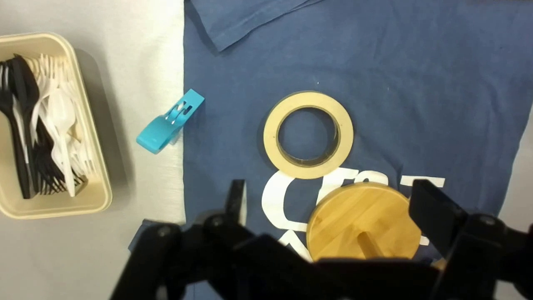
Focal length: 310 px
For a person standing where the camera is and facing the same way, which hand, right or left, is farther from the blue clip?
[A] right [B] left

[A] right

Is the claim 'the blue T-shirt @ 421,63 is not on the right side of the photo' correct?
[A] yes [B] no

[B] no

A person facing the same way as the camera: which side of the tape is the blue clip on for them, right or left?
[A] right [B] left

[B] left

